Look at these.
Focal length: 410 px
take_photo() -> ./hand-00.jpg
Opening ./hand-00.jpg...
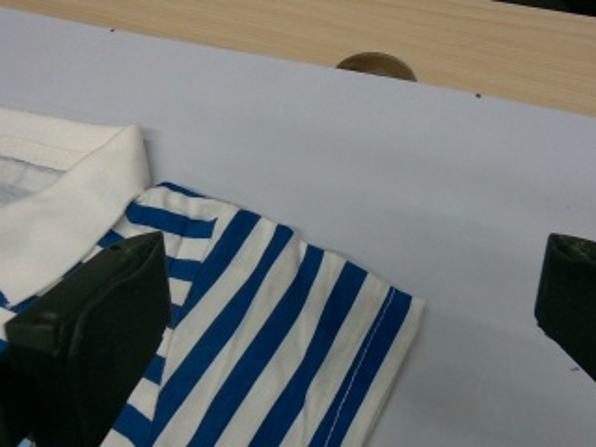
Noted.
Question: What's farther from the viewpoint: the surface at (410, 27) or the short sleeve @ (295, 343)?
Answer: My answer is the surface at (410, 27).

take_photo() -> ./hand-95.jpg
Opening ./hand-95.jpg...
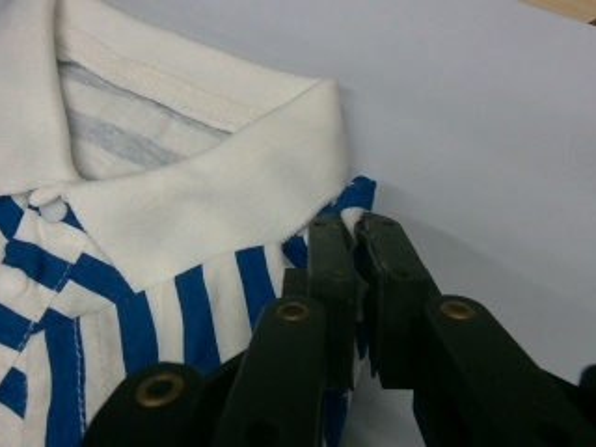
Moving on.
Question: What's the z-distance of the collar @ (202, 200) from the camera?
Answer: I'd estimate 4.8 inches.

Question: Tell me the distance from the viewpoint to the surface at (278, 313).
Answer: Somewhere near 2.7 inches.

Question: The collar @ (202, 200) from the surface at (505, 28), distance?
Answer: The distance is about 4.7 inches.

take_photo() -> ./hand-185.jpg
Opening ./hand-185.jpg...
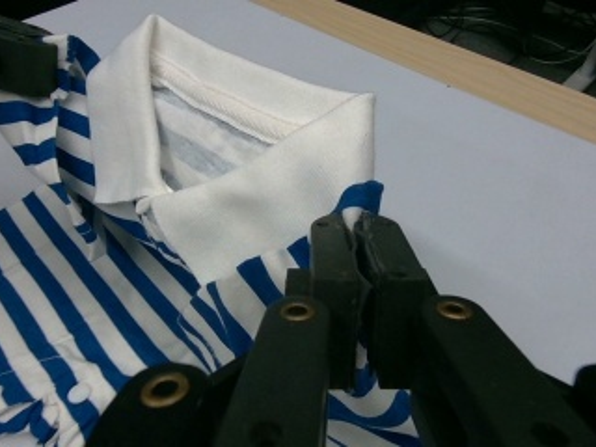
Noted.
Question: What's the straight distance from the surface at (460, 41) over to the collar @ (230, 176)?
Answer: They're about 65.9 inches apart.

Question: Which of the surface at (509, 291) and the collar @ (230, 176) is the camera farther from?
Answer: I think the surface at (509, 291).

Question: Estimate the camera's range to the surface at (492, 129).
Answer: Estimated at 11.7 inches.

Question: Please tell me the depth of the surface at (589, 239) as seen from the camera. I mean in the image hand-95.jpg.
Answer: It's about 4.4 inches away.

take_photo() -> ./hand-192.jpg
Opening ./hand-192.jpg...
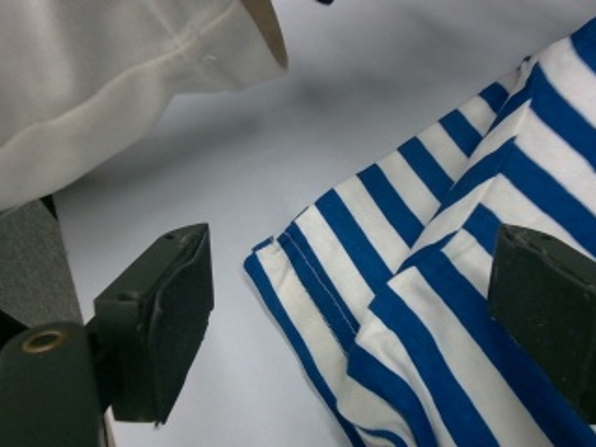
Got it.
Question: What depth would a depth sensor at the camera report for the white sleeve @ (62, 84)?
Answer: It's about 4.8 inches away.

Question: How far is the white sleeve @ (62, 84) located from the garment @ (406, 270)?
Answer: About 4.5 inches, straight-line.

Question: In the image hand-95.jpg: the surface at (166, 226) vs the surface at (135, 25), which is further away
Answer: That's the surface at (135, 25).

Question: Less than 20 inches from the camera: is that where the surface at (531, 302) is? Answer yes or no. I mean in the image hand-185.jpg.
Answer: yes

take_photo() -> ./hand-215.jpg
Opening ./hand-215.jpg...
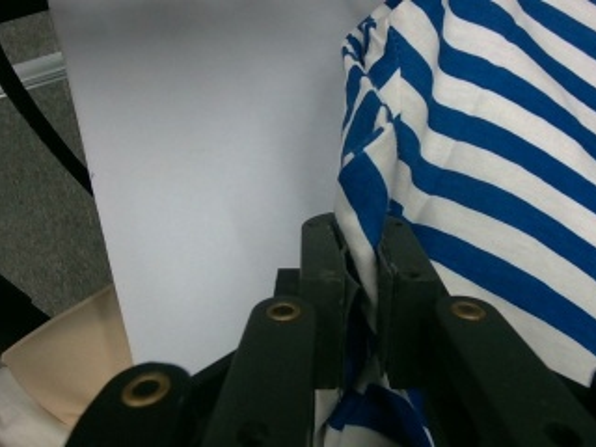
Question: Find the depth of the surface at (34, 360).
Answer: Looks like 9.4 inches.

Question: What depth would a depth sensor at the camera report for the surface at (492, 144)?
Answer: Estimated at 5.6 inches.

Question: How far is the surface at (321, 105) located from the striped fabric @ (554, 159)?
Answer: They're about 3.5 inches apart.

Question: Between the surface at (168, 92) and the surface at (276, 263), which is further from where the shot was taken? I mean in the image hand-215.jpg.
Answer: Farther: the surface at (168, 92)

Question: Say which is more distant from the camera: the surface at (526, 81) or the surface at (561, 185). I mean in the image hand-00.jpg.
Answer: the surface at (526, 81)

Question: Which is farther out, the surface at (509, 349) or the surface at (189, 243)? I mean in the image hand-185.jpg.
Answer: The surface at (189, 243), by depth.

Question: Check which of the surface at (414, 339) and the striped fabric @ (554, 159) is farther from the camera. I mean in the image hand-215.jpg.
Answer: That would be the striped fabric @ (554, 159).

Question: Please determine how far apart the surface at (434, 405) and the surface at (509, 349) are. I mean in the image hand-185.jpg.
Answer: About 0.6 inches, straight-line.

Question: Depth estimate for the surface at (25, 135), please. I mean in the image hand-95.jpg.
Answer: It's 5.3 inches away.

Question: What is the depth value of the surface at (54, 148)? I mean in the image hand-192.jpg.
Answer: Roughly 5.3 inches.

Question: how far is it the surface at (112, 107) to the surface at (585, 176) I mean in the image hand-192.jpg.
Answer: 5.6 inches or so.

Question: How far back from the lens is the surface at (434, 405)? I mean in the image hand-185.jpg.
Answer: 2.6 inches from the camera.

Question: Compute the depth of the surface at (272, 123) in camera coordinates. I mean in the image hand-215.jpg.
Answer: I'd estimate 6.2 inches.

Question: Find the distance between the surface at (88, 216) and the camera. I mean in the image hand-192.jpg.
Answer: Looks like 7.5 inches.

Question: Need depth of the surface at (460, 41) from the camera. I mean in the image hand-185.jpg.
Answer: I'd say 59.5 inches.

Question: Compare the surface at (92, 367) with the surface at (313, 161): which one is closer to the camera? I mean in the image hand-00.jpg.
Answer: The closer one is the surface at (92, 367).

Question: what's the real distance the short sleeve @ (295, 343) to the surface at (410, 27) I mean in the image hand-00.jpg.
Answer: Straight line: 7.9 inches.

